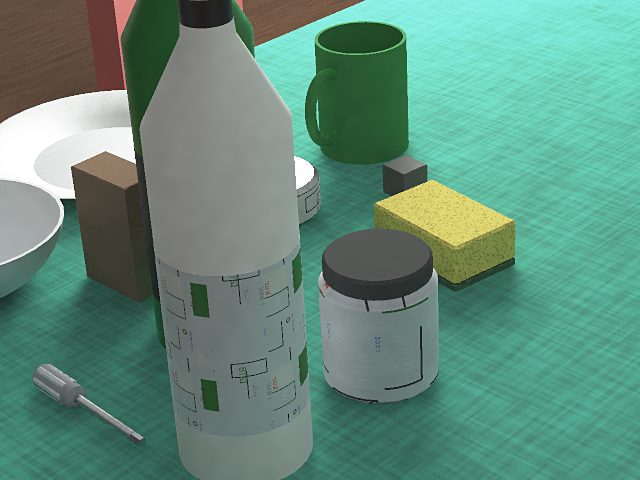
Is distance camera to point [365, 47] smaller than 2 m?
Yes

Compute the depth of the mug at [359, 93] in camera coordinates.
1.26 m

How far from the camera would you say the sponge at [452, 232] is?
1.10 m

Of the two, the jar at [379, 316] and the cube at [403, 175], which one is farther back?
The cube

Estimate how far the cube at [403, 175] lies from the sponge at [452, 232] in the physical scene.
0.13 m

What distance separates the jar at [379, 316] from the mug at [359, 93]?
0.37 m

